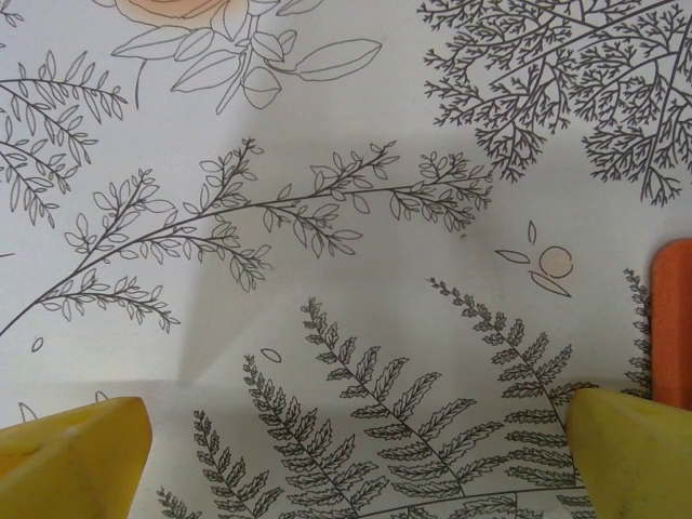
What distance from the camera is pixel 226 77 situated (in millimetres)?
99

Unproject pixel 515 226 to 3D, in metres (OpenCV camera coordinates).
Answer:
(0.037, -0.008, 0.095)

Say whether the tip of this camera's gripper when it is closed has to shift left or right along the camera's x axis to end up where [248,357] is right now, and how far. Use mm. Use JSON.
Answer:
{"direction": "left", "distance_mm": 26}

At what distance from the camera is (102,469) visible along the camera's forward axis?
0.08 metres

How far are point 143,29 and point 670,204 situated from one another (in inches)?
5.08

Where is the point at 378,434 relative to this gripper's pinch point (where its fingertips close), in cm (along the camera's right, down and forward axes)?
(0.5, 0.6, 0.3)

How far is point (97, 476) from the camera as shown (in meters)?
0.08

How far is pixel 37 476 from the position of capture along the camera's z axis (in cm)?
6.4

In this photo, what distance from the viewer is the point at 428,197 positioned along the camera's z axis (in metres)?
0.10

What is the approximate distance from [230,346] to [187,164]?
4.4 centimetres

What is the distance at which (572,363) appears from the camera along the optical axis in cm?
9.4

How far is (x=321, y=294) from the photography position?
0.321 ft

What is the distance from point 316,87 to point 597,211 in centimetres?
7.0

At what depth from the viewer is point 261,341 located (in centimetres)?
9.9

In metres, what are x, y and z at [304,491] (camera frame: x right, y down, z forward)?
(-0.011, 0.054, 0.098)

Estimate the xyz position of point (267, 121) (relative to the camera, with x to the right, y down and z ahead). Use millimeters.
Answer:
(-19, -33, 99)

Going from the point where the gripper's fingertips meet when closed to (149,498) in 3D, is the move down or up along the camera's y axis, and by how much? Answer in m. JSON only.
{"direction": "down", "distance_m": 0.023}

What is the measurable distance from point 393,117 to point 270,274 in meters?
0.05

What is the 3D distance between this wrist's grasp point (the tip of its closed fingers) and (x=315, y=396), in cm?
1.1

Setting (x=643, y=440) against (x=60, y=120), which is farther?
(x=60, y=120)

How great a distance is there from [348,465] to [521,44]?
0.342 ft

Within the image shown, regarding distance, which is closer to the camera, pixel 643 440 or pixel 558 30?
pixel 643 440

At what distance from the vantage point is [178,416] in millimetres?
100

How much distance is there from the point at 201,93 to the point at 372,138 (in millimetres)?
42

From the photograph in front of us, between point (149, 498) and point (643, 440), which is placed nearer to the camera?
point (643, 440)
